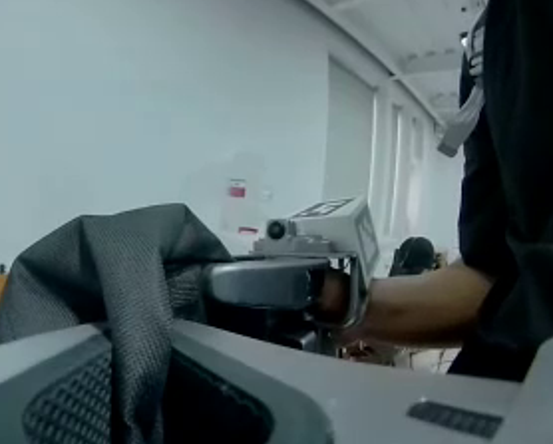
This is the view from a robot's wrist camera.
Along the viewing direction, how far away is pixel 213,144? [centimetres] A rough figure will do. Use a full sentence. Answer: From where the picture was taken, pixel 213,144 is about 172 cm away.
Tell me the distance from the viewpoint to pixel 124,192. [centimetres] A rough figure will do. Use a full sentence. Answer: The depth of pixel 124,192 is 132 cm.
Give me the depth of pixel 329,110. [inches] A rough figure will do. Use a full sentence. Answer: The depth of pixel 329,110 is 114 in.
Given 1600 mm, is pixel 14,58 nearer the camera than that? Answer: yes
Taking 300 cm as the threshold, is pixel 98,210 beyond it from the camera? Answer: no
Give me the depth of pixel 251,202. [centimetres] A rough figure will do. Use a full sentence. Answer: The camera is separated from pixel 251,202 by 169 cm.
